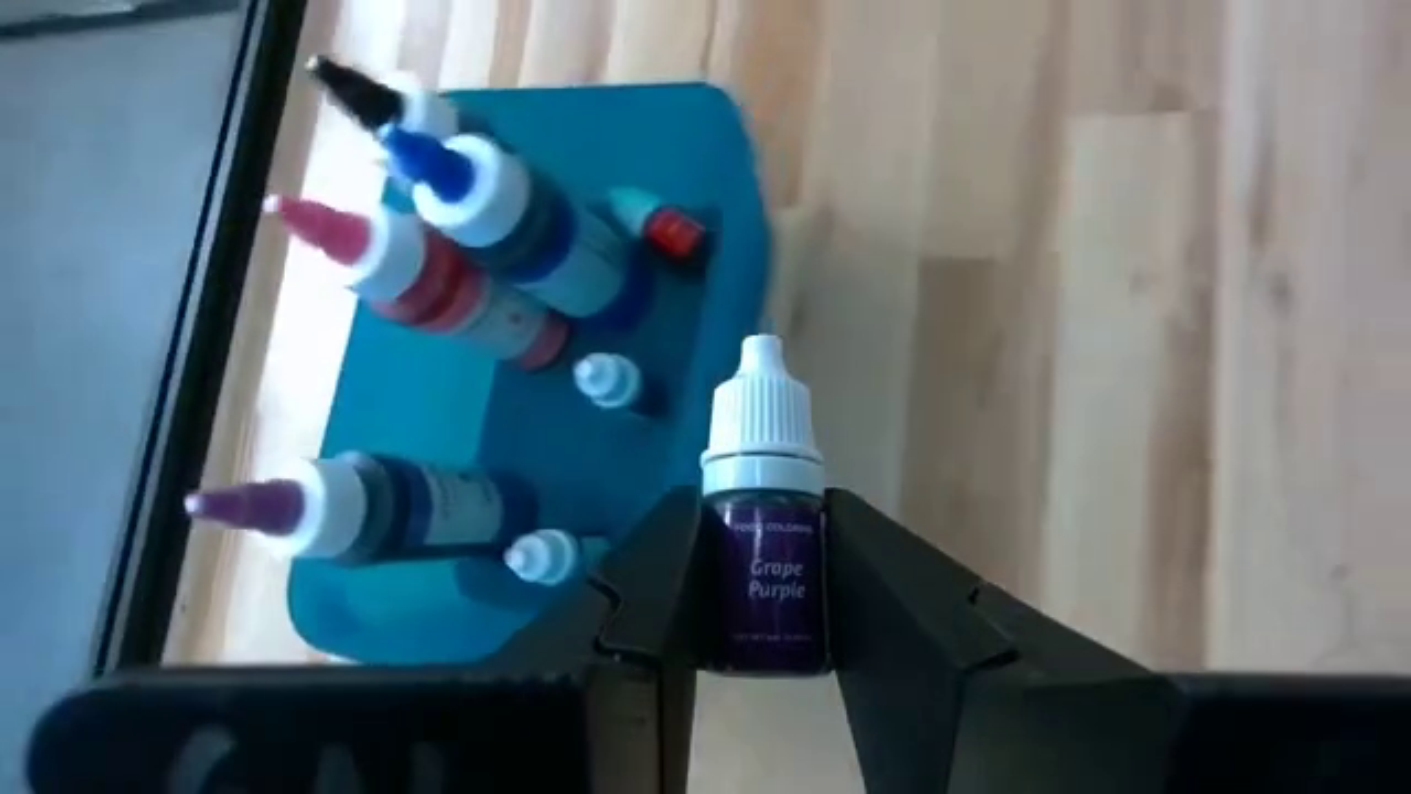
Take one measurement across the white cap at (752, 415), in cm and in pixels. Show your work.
Real span: about 1.4 cm
Edge pixels: (713, 415), (810, 415)
Span in the image = 810 - 713 = 97 px
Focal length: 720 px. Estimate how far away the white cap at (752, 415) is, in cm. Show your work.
Depth = focal length * real span / span in the image = 720 * 1.4 / 97 = 10.4 cm
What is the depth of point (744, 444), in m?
0.10
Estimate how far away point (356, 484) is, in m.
0.20
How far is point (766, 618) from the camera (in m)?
0.09
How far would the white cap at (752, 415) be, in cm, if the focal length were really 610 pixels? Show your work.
Depth = focal length * real span / span in the image = 610 * 1.4 / 97 = 8.8 cm
